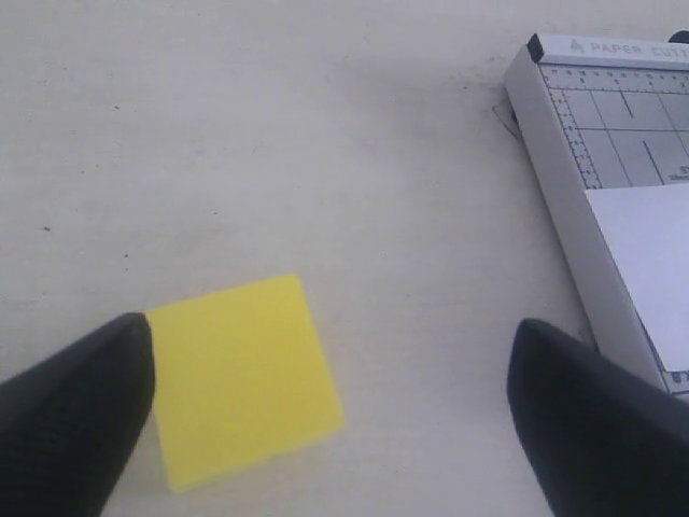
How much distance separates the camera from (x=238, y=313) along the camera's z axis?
193mm

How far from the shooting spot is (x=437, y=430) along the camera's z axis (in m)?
0.249

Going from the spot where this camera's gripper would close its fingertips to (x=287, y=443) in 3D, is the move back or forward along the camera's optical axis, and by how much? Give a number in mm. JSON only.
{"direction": "forward", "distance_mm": 55}

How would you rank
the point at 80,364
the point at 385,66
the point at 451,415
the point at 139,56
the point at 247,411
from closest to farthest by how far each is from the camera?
the point at 80,364 → the point at 247,411 → the point at 451,415 → the point at 139,56 → the point at 385,66

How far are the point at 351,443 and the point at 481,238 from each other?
0.453ft

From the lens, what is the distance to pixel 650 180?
29.9 cm

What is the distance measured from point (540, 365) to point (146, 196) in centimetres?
22.6

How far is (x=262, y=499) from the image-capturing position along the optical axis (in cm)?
22.2

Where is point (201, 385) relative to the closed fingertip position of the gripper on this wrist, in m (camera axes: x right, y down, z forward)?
(-0.046, 0.023, 0.057)

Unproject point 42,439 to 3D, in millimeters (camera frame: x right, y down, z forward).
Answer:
(-43, 30, 76)

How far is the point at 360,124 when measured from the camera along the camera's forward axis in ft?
1.072

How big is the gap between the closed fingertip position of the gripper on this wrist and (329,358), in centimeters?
13.8

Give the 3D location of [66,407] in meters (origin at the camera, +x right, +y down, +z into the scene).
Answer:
(-0.043, 0.027, 0.083)

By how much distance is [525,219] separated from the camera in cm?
31.6

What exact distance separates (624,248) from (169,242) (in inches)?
9.25

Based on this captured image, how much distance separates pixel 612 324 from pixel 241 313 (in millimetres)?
192

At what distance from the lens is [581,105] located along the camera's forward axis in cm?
31.6

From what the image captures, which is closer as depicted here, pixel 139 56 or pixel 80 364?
pixel 80 364

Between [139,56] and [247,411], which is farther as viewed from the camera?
[139,56]

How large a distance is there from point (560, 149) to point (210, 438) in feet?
0.801

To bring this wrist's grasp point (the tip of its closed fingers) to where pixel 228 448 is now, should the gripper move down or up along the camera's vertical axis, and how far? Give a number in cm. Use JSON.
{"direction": "down", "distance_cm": 4.2}

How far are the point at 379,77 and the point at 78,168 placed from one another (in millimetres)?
193

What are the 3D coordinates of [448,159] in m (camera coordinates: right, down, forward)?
(0.070, -0.047, 0.326)

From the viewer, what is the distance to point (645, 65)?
1.115 ft

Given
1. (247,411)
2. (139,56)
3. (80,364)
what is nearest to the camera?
(80,364)

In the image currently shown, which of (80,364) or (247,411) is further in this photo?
(247,411)

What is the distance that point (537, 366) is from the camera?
0.108 m
